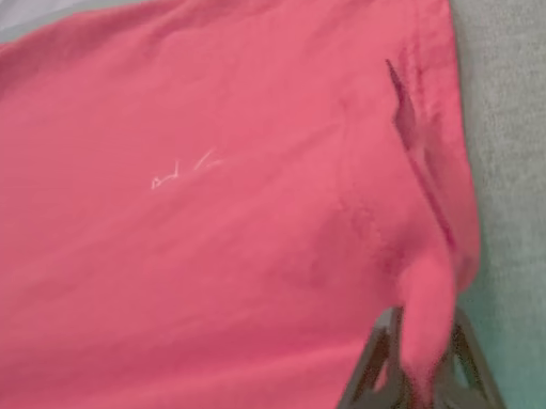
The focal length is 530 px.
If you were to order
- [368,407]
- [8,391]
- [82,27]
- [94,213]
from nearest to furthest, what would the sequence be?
1. [368,407]
2. [8,391]
3. [94,213]
4. [82,27]

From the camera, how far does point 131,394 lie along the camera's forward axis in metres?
0.134

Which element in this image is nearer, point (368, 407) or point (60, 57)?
point (368, 407)

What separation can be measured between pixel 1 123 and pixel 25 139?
0.084 ft

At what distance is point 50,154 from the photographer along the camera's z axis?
22.9cm

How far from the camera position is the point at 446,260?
0.104 m

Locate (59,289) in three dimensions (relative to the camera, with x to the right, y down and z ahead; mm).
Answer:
(-60, 25, 169)

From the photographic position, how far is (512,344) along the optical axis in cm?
11.0

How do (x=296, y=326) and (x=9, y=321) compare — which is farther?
(x=9, y=321)

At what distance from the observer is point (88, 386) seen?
14.4 centimetres

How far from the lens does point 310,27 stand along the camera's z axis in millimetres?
216

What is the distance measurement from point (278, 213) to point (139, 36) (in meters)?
0.143

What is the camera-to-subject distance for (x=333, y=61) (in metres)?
0.196

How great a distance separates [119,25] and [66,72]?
31mm

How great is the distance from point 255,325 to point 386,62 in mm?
99

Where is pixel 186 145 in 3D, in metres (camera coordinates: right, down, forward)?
(-0.028, -0.019, 0.199)

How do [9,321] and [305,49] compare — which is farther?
[305,49]

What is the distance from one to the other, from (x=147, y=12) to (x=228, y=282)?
0.554 ft

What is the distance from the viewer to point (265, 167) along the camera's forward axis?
0.168 m

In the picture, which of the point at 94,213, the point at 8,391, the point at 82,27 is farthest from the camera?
the point at 82,27

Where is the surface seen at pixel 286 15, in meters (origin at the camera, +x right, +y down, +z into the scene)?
(0.007, -0.077, 0.233)

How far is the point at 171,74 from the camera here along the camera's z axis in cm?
23.7

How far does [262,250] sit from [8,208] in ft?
0.371
